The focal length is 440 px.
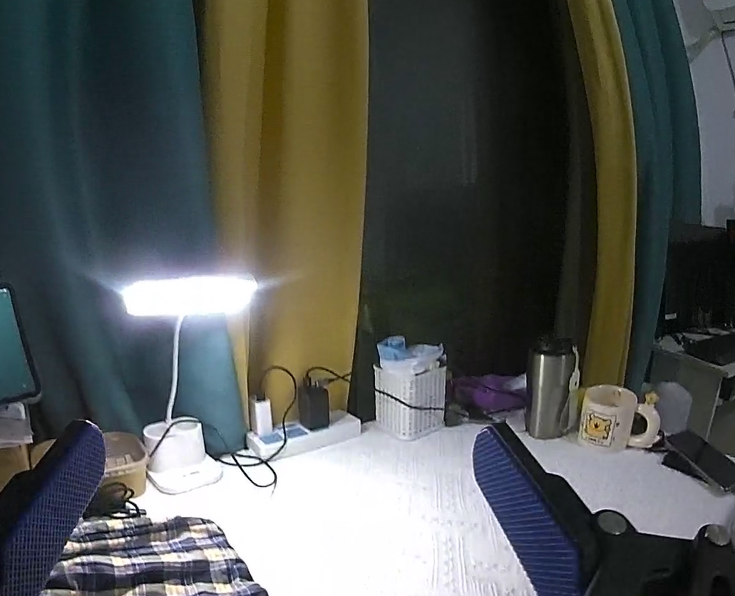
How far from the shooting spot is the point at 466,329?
37.19 inches

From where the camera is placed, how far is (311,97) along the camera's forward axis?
600 mm

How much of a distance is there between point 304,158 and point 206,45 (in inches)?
8.63

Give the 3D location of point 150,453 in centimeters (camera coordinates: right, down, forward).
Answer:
(-29.8, 22.1, 53.4)

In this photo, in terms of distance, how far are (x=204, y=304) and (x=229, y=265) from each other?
0.252 feet

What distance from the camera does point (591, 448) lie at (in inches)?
24.34

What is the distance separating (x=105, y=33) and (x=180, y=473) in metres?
0.637

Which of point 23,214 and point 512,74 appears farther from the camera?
point 512,74

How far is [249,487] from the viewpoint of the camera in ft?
1.836

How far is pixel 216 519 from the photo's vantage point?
0.474 metres

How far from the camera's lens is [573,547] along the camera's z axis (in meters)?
0.068

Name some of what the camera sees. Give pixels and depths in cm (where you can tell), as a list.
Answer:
- white textured tablecloth (401, 579): 39.1 cm
- phone (707, 461)
- power strip (304, 433): 68.4 cm
- lit desk lamp (190, 301): 45.7 cm
- white basket (411, 397): 69.9 cm
- steel tumbler (550, 390): 65.8 cm

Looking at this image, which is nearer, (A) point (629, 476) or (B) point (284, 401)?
(A) point (629, 476)

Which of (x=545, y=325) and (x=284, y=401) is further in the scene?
(x=545, y=325)

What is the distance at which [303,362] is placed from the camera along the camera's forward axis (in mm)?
710

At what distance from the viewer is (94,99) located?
0.466 meters

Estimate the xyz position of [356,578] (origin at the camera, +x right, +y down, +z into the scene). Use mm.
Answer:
(0, 291, 392)

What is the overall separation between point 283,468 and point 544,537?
1.967 ft
